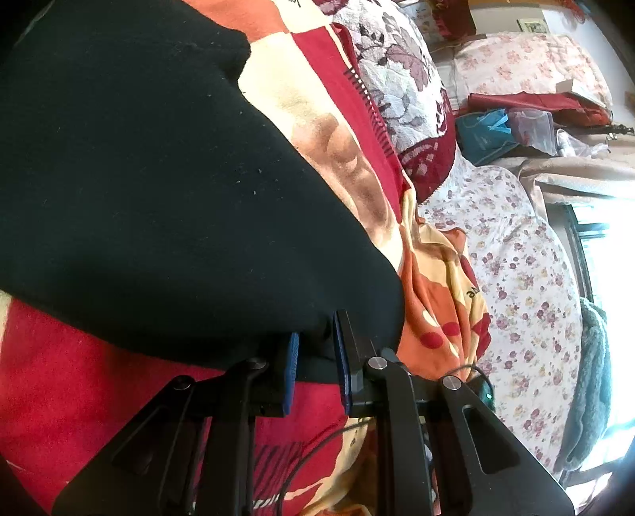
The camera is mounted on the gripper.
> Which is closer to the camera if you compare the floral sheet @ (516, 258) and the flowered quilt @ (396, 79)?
the flowered quilt
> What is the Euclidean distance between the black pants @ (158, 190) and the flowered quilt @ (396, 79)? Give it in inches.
16.9 inches
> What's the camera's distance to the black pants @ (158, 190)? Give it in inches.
2.6 inches
